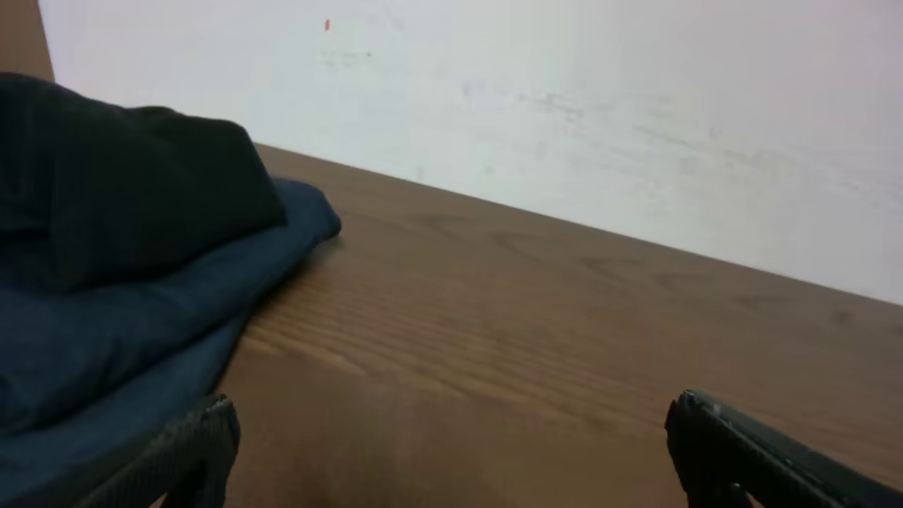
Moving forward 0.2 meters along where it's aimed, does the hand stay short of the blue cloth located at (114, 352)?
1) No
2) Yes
1) No

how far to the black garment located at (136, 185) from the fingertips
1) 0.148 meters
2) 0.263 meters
2) 0.263 meters

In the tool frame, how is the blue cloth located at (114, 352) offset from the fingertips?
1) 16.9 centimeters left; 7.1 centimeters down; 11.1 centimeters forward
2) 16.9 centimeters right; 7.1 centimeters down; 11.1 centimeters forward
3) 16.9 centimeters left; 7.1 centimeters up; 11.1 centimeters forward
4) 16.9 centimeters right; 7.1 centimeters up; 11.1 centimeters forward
1) 16.9 centimeters left; 7.1 centimeters down; 11.1 centimeters forward

